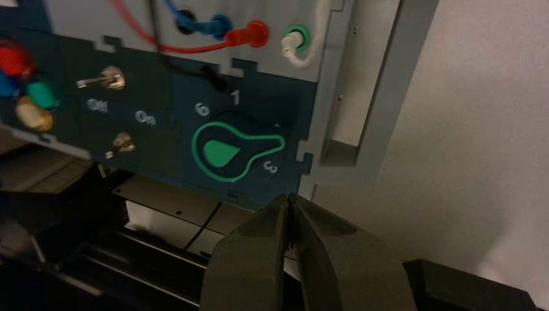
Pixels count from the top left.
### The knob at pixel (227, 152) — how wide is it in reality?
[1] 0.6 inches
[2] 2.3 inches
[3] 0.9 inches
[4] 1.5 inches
[2]

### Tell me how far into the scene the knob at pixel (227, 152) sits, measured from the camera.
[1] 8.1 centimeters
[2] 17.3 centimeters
[2]

